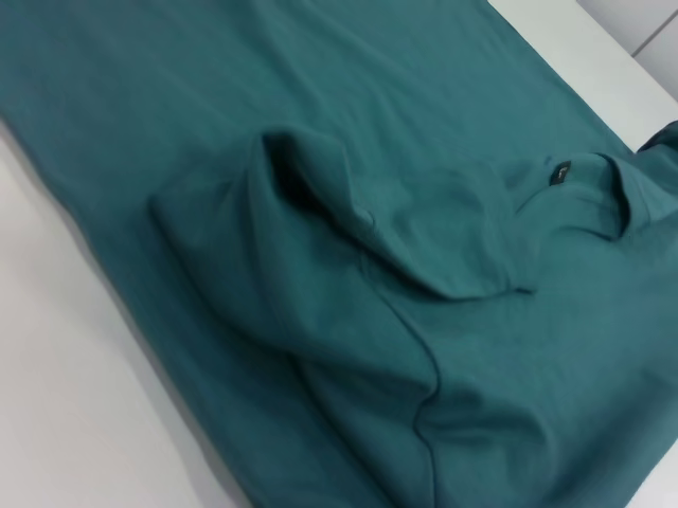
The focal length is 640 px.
The distance between the lens and the point at [23, 37] is 0.269 meters.
The point at [153, 191] has a depth from the camera of 0.257 meters.
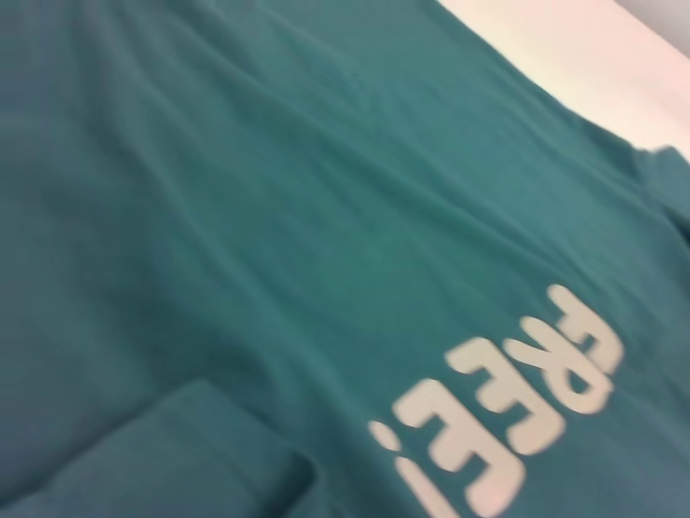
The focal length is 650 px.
The distance between the lens and the point at [127, 321] is 0.244 meters.
The point at [95, 220] has a depth from the camera of 0.268 meters.
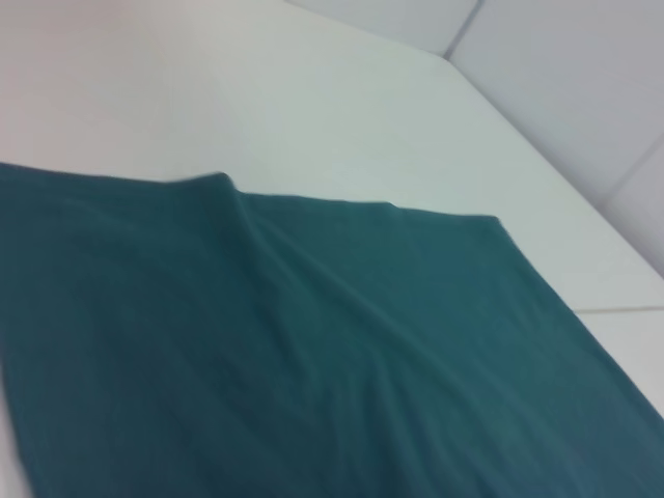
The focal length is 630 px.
The distance between the lens and the point at [612, 223] is 0.928 meters.
The point at [16, 201] has a depth from the camera of 0.381 meters.
